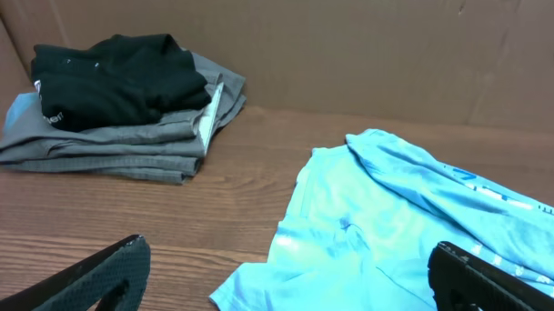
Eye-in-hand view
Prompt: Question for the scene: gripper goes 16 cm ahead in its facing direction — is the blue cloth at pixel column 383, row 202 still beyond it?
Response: Yes.

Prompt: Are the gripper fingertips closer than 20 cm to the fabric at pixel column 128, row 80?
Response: No.

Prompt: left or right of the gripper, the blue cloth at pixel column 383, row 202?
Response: Right.

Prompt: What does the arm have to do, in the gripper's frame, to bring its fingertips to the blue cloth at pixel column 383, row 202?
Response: 11.8 cm to the right, 15.8 cm down, 24.2 cm forward.

